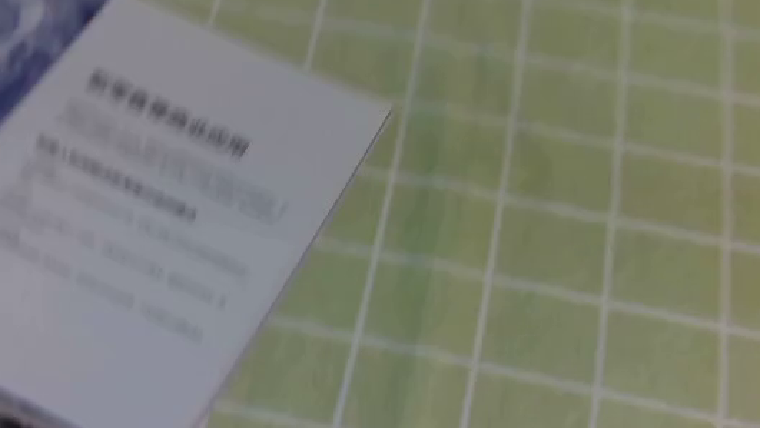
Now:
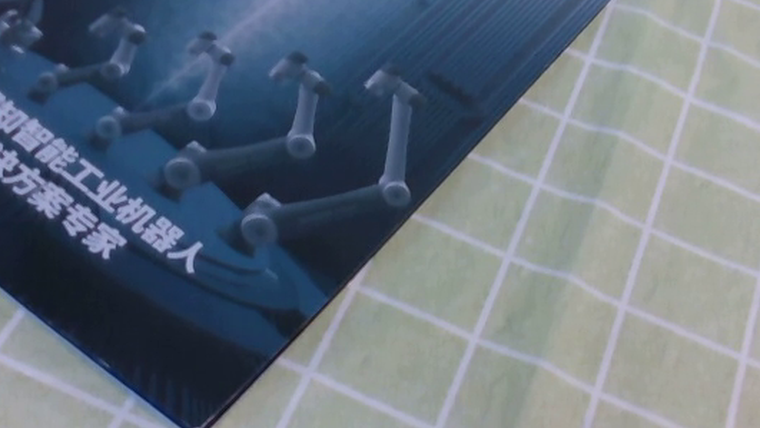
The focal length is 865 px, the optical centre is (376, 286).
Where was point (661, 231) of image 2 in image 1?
[488, 365]
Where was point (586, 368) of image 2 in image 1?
out of view
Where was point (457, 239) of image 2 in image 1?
out of view
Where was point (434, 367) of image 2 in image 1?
out of view
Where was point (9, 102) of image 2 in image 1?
out of view
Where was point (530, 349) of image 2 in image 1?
out of view
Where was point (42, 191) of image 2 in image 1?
out of view
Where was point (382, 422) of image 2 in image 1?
out of view
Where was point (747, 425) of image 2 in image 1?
out of view
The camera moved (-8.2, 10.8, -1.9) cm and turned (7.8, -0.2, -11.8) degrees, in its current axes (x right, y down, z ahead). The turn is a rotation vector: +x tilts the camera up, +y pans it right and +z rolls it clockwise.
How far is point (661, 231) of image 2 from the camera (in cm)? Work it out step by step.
Match in image 1: (488, 365)
Lens distortion: small
Without the rotation = (488, 365) rotated by (-7.8, 0.2, 11.8) degrees = (462, 508)
Shift in y = 508 - 231 = 277 px
Pixels from centre = 508 - 286 = 222 px
Depth = (focal length * move down - pixels from centre * move ahead) / shift = (865 * 10.8 - 222 * (-1.9)) / 277 = (9342 - (-421.8)) / 277 = 9763.8 / 277 = 35.2 cm
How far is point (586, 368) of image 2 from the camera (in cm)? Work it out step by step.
Match in image 1: out of view, so can't triangulate
Estimated depth: about 31.5 cm
